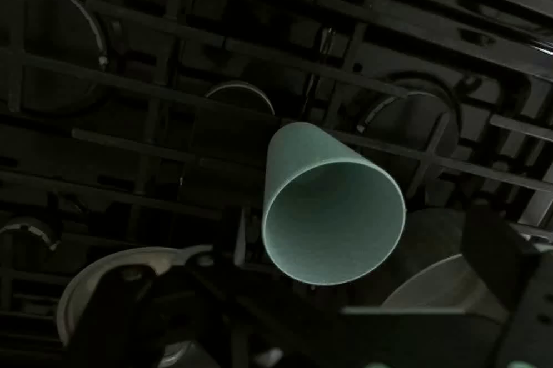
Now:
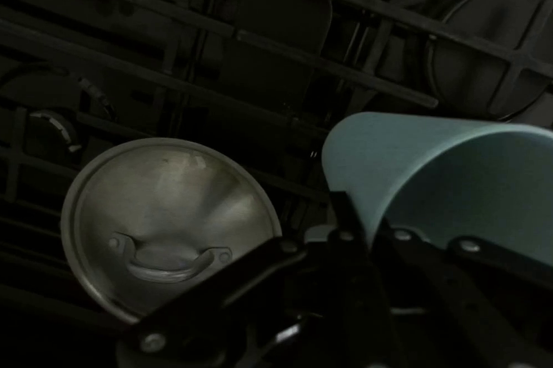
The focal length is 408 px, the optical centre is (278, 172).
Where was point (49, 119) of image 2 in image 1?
[28, 228]
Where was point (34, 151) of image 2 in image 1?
[21, 262]
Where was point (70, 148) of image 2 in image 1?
[51, 247]
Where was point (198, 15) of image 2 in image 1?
[164, 150]
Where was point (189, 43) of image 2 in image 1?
[156, 162]
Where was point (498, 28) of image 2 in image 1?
[410, 124]
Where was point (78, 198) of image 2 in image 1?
[70, 299]
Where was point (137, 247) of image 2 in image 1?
hidden
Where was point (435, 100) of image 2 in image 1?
hidden
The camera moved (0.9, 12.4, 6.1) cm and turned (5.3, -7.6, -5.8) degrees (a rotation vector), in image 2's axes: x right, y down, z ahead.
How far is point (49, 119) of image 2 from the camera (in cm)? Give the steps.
In image 1: (28, 228)
Lens distortion: small
With the camera's turn undone = (28, 228) rotated by (-5.3, 7.6, 5.8) degrees = (89, 240)
Shift in y = 240 - 119 = 121 px
Pixels from centre = 240 - 172 = 68 px
Depth = (focal length · move down - pixels from centre · move ahead) / shift = (408 · 12.4 - 68 · 6.1) / 121 = (5059.2 - 414.8) / 121 = 4644.4 / 121 = 38.4 cm
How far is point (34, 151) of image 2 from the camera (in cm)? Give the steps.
In image 1: (21, 262)
Lens distortion: small
With the camera's turn undone = (21, 262) rotated by (-5.3, 7.6, 5.8) degrees = (78, 272)
Shift in y = 272 - 151 = 121 px
Pixels from centre = 272 - 172 = 100 px
Depth = (focal length · move down - pixels from centre · move ahead) / shift = (408 · 12.4 - 100 · 6.1) / 121 = (5059.2 - 610) / 121 = 4449.2 / 121 = 36.8 cm
